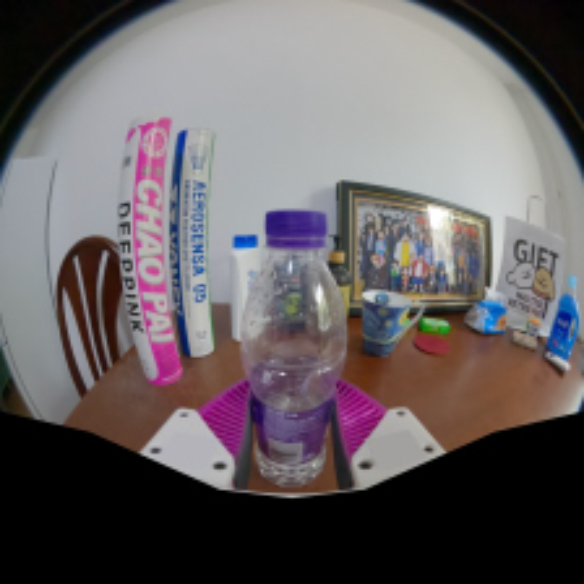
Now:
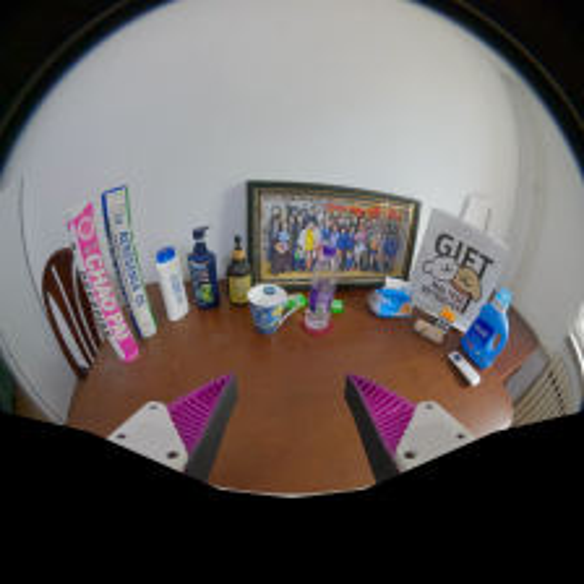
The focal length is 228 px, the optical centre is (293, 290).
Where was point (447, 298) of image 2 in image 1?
[530, 306]
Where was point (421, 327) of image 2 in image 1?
[518, 337]
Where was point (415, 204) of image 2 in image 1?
[487, 220]
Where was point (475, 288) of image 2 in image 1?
[550, 287]
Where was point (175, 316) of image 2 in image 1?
[244, 335]
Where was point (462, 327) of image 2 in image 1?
[544, 332]
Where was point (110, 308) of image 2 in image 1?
[153, 280]
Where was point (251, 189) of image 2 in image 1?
[345, 190]
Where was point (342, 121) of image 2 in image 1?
[415, 138]
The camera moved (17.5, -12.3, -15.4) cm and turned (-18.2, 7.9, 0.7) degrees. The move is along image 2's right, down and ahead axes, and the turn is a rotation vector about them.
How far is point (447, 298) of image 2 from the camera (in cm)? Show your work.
Same point in image 1: (530, 306)
Lens distortion: too large to triangulate
Depth by eye ≈ 63.1 cm
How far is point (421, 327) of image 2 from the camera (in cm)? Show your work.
Same point in image 1: (518, 337)
Lens distortion: too large to triangulate
Depth by eye ≈ 61.4 cm
